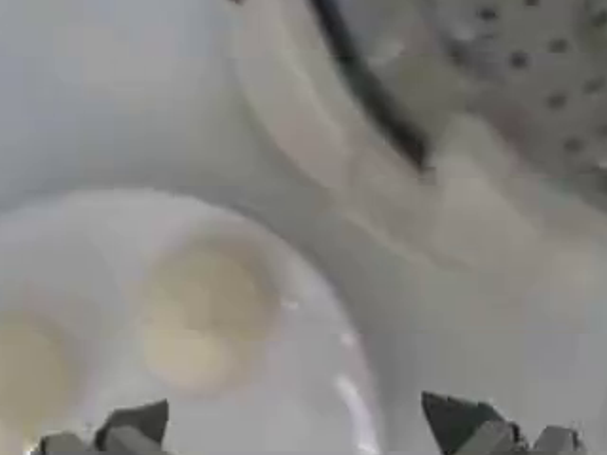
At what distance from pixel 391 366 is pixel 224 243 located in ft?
0.505

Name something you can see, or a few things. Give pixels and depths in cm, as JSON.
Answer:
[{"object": "steamer", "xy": [570, 78], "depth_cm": 31.9}]

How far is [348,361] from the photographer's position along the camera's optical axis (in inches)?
16.67

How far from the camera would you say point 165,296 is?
372mm

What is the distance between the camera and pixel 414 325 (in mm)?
447

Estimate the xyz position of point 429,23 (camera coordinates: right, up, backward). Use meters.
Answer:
(0.058, 0.093, -0.294)

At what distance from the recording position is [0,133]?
0.342m

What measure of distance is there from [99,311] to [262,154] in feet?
0.463

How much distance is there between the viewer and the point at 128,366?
366 millimetres

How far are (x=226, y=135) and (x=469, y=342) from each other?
236 mm

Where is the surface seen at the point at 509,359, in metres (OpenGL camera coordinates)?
(0.158, -0.102, -0.479)

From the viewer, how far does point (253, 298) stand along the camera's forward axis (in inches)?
15.40

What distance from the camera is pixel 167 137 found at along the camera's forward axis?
0.378 m

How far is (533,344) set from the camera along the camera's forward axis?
48.8 centimetres

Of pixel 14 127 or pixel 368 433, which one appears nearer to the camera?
pixel 14 127

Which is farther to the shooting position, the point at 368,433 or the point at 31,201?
the point at 368,433

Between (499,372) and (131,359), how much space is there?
0.279 m
